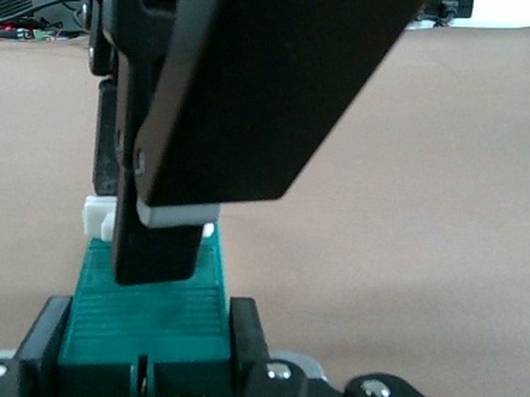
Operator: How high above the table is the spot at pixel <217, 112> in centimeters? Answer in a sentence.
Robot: Its height is 9.6 centimeters.
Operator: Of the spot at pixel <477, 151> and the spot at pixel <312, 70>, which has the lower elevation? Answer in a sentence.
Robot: It's the spot at pixel <477, 151>.
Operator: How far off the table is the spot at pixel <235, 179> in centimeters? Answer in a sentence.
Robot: Its height is 7.8 centimeters.
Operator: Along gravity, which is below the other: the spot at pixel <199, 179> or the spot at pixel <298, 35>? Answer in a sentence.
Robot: It's the spot at pixel <199, 179>.
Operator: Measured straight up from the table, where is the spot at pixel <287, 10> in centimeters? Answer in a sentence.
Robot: It's 11.4 centimeters up.
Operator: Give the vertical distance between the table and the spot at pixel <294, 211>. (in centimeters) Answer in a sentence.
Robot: It's 0.0 centimeters up.
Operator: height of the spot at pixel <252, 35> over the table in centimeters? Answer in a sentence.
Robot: It's 11.0 centimeters up.
